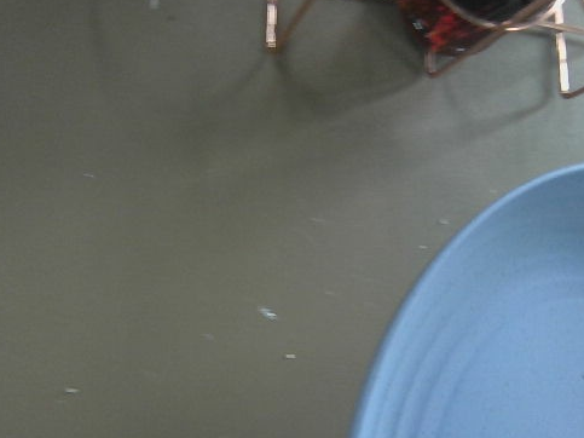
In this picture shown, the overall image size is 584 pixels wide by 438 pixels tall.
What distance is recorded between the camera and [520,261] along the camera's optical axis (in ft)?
0.643

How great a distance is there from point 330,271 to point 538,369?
106 millimetres

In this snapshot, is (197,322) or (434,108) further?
(434,108)

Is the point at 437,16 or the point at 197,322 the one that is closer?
the point at 197,322

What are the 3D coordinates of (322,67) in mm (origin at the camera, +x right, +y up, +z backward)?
(15, 78, -291)

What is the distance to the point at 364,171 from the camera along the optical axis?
28.9 centimetres

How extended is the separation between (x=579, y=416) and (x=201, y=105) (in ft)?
0.670

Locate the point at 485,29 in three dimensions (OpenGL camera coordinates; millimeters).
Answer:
(94, 92, -276)

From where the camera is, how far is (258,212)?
0.267m

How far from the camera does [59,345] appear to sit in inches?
9.07

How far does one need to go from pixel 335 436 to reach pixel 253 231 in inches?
4.07

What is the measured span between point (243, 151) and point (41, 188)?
9.0 cm

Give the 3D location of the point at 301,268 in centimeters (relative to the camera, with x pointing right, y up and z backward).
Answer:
(0.5, -2.4, -26.9)

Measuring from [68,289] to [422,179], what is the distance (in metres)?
0.182

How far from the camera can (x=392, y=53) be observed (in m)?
0.306

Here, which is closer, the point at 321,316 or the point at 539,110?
the point at 321,316

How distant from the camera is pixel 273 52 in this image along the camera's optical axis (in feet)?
0.930

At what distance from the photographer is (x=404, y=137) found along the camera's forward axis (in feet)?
0.983

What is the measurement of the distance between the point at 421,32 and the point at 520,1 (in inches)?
2.54

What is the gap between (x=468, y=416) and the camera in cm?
18.9

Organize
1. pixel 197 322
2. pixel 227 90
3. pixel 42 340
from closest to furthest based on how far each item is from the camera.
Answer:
1. pixel 42 340
2. pixel 197 322
3. pixel 227 90

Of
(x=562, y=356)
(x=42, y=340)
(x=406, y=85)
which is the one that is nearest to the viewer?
(x=562, y=356)

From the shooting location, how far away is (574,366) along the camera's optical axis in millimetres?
203
